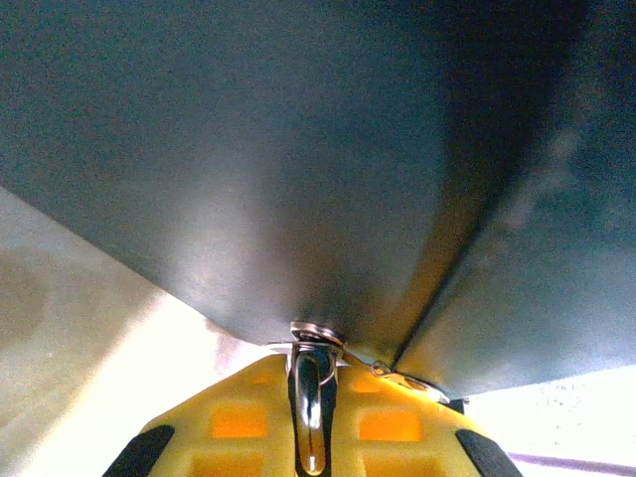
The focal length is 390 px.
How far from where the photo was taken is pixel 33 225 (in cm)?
6.1

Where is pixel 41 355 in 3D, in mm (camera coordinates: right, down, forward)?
(-48, 20, 69)

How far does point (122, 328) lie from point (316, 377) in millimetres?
46

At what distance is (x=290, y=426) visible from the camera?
64mm

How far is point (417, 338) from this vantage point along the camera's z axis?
0.07m

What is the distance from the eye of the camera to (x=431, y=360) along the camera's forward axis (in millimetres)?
79

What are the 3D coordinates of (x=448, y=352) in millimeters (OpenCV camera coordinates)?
(26, 21, 73)

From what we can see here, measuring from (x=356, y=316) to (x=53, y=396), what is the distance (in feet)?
0.20

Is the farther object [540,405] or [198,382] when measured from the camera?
[540,405]

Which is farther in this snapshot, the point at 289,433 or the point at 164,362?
the point at 164,362

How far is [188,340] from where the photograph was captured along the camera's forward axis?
0.393 feet

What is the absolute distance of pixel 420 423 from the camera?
6.5 centimetres

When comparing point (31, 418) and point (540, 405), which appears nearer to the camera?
point (31, 418)

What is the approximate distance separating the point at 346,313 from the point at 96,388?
0.06m

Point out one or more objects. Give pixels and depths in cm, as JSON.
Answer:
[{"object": "padlock", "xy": [309, 397], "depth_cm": 7.1}]

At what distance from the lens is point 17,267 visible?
6.0 centimetres

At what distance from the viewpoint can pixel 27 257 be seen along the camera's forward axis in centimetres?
6.2

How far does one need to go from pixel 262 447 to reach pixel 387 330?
0.03 meters
